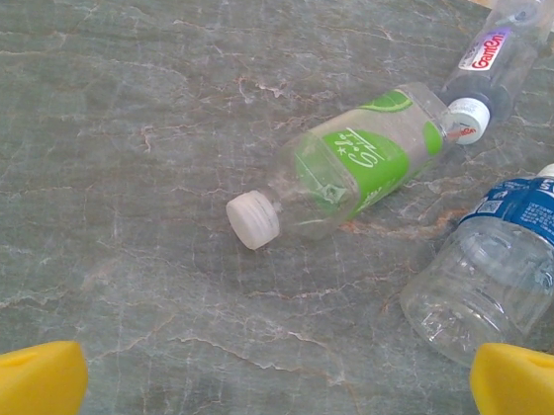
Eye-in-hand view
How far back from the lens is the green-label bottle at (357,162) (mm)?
227mm

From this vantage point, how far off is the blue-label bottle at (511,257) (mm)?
221mm

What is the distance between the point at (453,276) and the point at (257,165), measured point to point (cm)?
15cm

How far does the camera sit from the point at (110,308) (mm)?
222mm

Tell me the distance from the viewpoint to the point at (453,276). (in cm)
22cm

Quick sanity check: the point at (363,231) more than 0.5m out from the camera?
No

